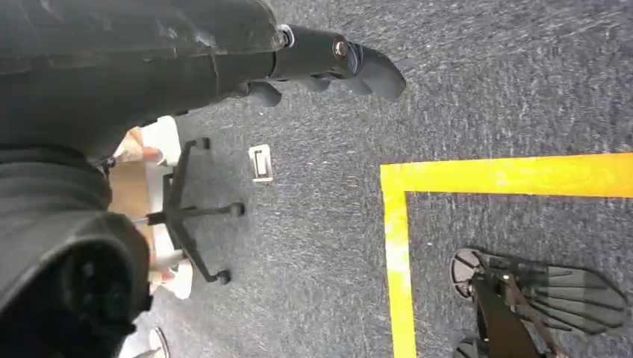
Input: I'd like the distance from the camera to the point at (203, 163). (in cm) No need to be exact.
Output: 132 centimetres
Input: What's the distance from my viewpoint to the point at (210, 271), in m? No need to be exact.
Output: 1.35 metres
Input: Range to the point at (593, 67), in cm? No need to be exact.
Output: 41 centimetres
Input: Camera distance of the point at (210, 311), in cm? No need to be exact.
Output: 136 centimetres
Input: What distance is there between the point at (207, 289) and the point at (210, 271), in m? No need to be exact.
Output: 0.08 metres
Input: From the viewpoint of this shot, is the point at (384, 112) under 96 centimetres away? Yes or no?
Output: Yes
